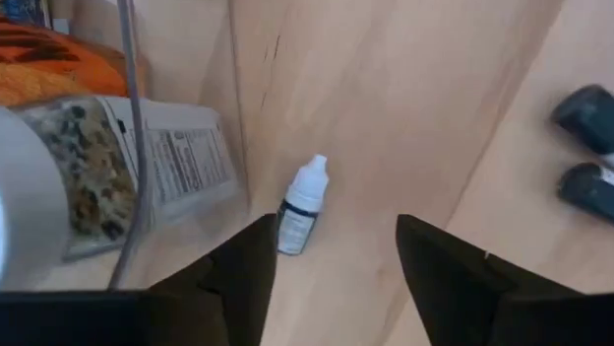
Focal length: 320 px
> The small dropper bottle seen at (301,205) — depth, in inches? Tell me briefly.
The z-distance from the camera to the small dropper bottle seen at (301,205) is 6.0 inches.
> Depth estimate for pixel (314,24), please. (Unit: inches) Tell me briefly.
The z-distance from the camera to pixel (314,24) is 6.0 inches.
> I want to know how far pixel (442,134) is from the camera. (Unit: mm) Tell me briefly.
Measured from the camera, pixel (442,134) is 150 millimetres away.
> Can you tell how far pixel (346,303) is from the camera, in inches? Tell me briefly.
In this image, the depth of pixel (346,303) is roughly 6.7 inches.
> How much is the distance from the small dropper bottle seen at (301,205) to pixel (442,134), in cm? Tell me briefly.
The small dropper bottle seen at (301,205) and pixel (442,134) are 7.5 centimetres apart.
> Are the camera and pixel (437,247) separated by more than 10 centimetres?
nope
